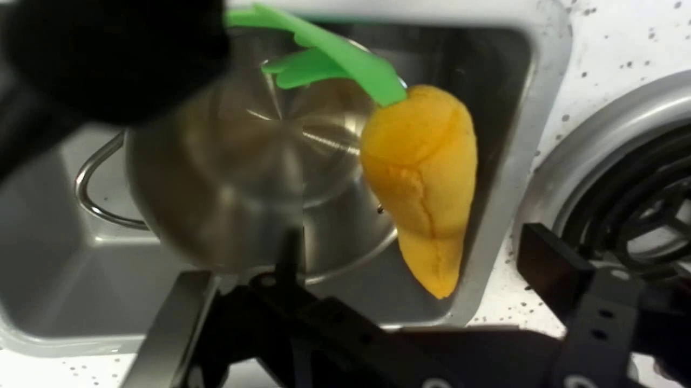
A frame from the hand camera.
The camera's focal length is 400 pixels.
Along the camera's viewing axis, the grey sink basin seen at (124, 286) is 0.23 m out.
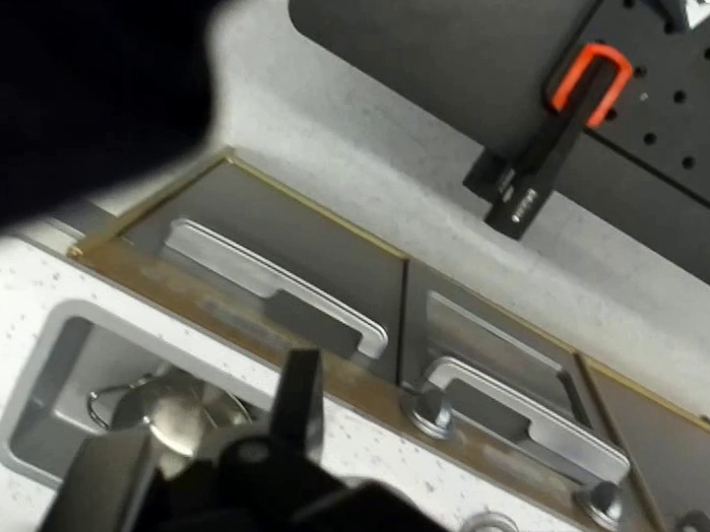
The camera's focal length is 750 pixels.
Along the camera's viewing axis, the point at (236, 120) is 1.26 m out.
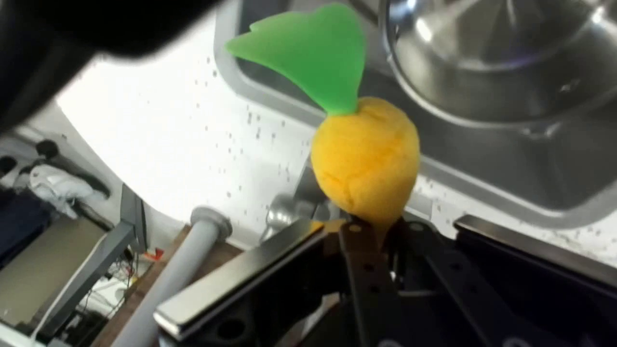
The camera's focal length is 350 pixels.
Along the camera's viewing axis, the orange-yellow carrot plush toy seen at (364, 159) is 0.13 m out.
